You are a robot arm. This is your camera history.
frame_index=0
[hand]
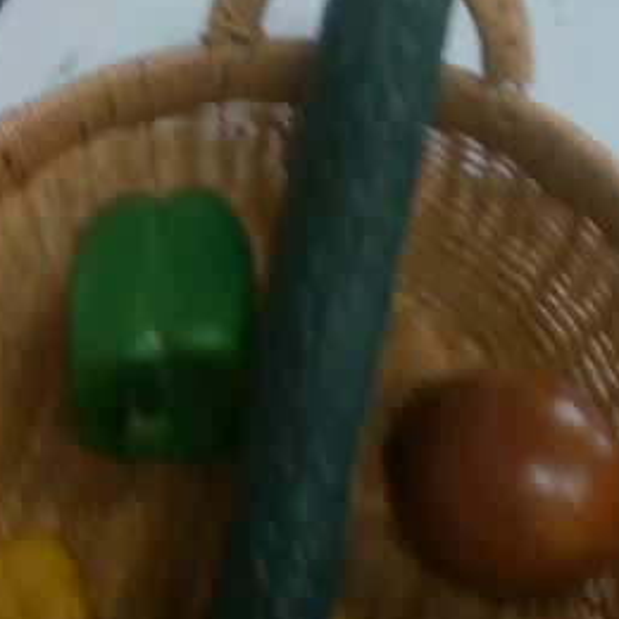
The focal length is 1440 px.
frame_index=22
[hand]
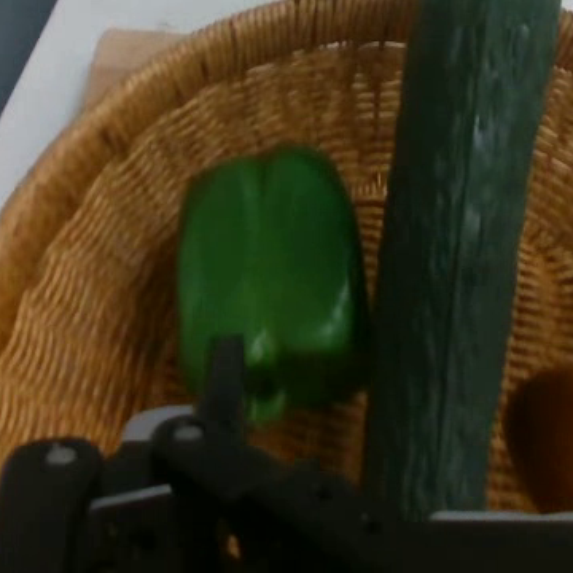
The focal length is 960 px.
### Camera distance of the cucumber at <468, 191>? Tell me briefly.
Close to 253mm.

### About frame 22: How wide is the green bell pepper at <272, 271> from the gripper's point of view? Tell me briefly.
My estimate is 57mm.

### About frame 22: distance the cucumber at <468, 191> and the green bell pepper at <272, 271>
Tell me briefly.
Approximately 67mm.

